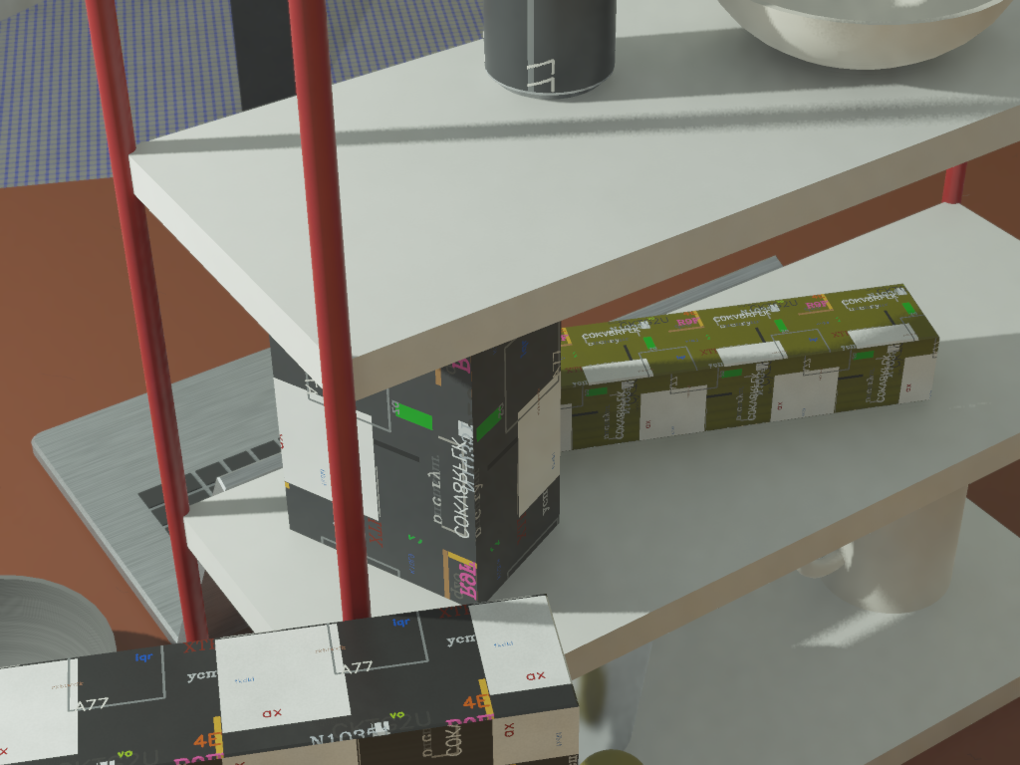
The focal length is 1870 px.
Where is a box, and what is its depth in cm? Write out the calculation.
Location: (743, 366)
Endpoints: (737, 305), (754, 423)
Apparent span = √((754 - 737)² + (423 - 305)²) = 119 px
Real span ≈ 5.7 cm
Depth = focal length · real span / apparent span = 1870 · 5.7 / 119 = 89.6 cm
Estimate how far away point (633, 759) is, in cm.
90.2
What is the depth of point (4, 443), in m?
1.188
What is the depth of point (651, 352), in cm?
85.6
